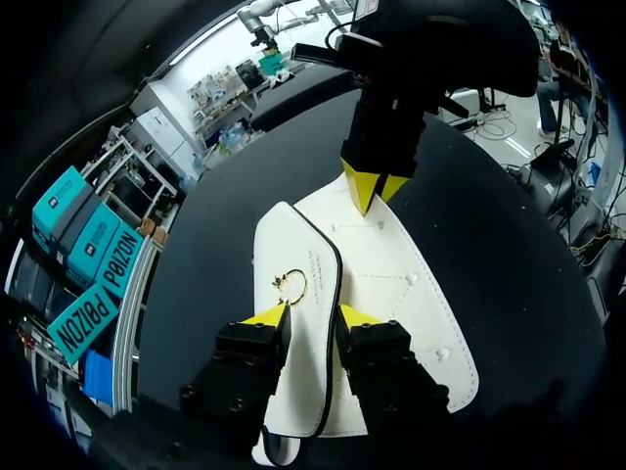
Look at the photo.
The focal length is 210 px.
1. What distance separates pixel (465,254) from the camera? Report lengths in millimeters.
140 millimeters
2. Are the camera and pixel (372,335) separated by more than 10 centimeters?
no
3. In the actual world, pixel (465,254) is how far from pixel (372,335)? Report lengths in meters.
0.126 meters
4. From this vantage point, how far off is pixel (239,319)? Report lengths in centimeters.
21.3 centimeters
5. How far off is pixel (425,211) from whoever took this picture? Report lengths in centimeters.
18.3 centimeters
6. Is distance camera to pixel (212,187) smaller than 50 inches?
yes
